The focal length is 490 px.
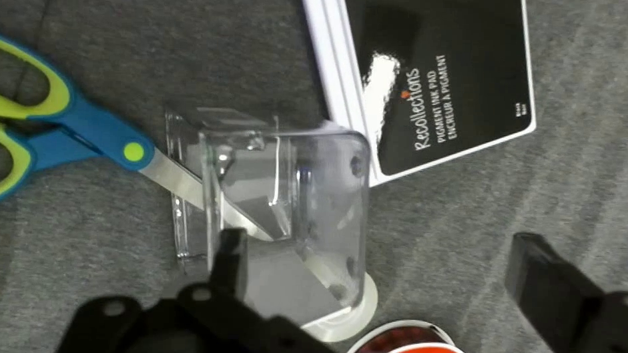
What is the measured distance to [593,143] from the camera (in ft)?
1.151

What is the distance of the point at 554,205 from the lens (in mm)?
355

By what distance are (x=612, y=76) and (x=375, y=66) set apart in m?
0.178

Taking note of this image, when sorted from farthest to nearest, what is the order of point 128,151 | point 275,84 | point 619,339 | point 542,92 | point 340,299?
1. point 542,92
2. point 275,84
3. point 128,151
4. point 340,299
5. point 619,339

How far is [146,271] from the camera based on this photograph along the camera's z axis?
0.945ft

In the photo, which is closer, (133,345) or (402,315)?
(133,345)

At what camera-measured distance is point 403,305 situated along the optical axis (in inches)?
13.45

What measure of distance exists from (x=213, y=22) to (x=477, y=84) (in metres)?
0.157

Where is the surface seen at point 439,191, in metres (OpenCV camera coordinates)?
(0.082, 0.010, 0.326)

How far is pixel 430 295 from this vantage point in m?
0.346

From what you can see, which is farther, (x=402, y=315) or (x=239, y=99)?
(x=402, y=315)

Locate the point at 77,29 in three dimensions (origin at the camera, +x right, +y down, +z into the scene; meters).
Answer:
(-0.121, -0.075, 0.249)

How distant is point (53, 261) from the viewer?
272mm

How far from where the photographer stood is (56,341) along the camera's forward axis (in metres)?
0.280

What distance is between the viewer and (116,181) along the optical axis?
10.68 inches

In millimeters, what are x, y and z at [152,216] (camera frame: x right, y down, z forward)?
(-95, 23, 282)

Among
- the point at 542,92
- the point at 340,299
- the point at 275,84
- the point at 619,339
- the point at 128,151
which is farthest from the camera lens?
the point at 542,92

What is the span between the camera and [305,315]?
0.225 meters

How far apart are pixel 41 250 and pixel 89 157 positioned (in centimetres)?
6.1

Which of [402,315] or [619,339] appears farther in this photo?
[402,315]

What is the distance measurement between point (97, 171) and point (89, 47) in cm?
6.6

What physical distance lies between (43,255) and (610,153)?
14.86 inches

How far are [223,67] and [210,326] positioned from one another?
19.4 centimetres
